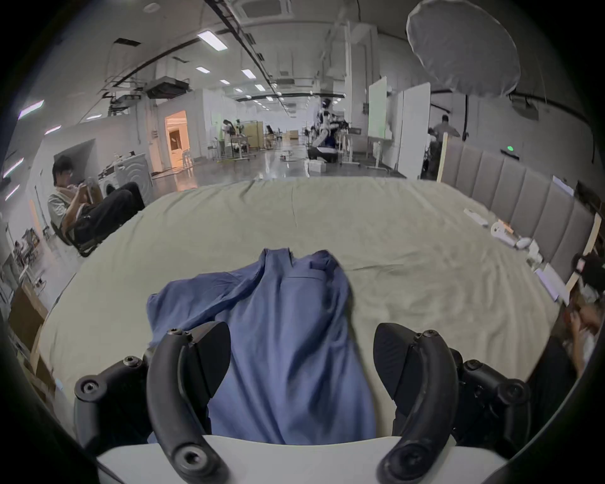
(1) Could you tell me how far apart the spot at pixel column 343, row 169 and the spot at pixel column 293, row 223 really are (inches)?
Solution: 127.8
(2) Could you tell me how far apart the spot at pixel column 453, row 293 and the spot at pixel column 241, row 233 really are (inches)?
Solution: 21.2
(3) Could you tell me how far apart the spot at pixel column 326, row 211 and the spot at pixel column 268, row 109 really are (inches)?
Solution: 283.3
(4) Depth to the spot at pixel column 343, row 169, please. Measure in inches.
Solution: 130.9
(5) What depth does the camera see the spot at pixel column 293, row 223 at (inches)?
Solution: 20.3
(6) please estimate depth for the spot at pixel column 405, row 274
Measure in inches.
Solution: 13.1
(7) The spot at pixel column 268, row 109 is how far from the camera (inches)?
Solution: 219.3
